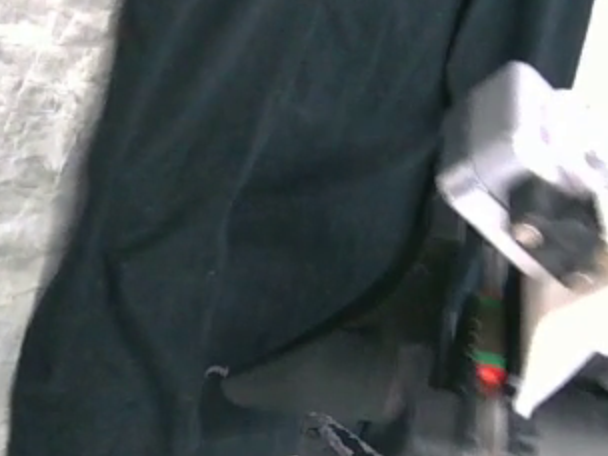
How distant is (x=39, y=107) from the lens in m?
0.238

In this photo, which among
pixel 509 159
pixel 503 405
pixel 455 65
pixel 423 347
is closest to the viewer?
pixel 509 159

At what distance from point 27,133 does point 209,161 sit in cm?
7.1

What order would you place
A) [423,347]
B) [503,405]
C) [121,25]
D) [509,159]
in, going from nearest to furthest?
[509,159] < [503,405] < [121,25] < [423,347]

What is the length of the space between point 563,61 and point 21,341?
331mm

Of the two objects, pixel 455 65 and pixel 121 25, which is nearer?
pixel 121 25

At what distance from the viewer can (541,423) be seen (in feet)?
0.757

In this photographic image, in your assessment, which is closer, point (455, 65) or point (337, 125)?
point (337, 125)

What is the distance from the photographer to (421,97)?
0.378 meters

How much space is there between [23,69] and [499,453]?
0.173 meters

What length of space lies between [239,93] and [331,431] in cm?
17.9

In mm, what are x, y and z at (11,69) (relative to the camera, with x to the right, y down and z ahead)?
(-86, -47, 228)

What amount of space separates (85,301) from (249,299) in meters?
0.083

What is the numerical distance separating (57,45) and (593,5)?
32.5 cm

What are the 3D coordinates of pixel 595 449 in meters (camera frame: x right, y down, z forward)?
(0.082, 0.063, 0.231)

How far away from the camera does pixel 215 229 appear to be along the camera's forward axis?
0.293 metres

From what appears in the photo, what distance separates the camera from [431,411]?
209 millimetres

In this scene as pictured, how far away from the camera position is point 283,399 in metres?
0.312

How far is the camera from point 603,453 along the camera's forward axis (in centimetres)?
23.1

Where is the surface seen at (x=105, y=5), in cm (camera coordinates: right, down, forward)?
(-6.2, -6.9, 24.7)

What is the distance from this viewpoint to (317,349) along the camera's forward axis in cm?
29.4

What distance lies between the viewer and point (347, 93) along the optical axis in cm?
33.9

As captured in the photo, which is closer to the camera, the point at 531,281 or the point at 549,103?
the point at 549,103
